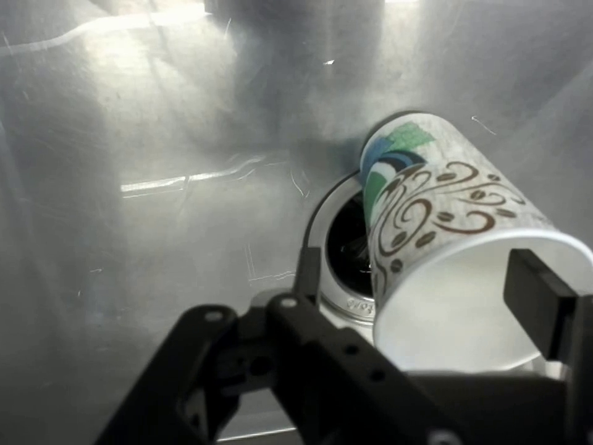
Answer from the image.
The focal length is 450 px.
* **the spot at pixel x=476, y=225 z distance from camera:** 6 inches
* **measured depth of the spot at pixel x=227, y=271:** 11 inches
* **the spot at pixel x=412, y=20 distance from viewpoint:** 9 inches
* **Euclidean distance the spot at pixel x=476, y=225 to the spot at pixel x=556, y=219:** 7 inches
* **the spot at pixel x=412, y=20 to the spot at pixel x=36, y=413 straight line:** 13 inches
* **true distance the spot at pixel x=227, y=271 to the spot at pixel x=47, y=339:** 5 inches
